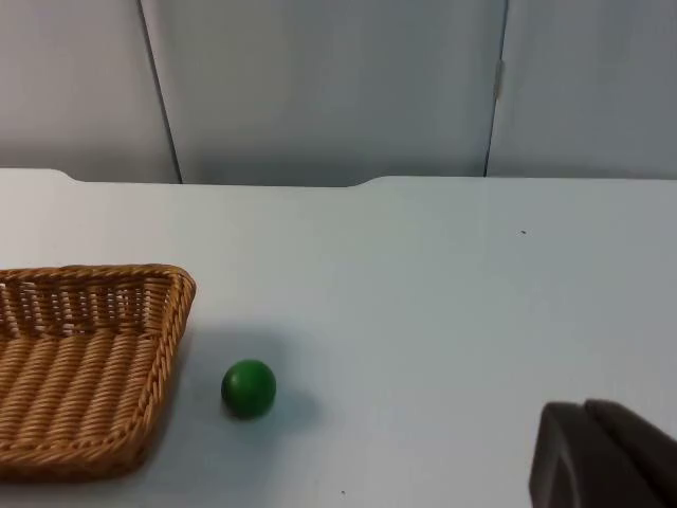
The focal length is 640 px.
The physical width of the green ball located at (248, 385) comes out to 1.7 inches.
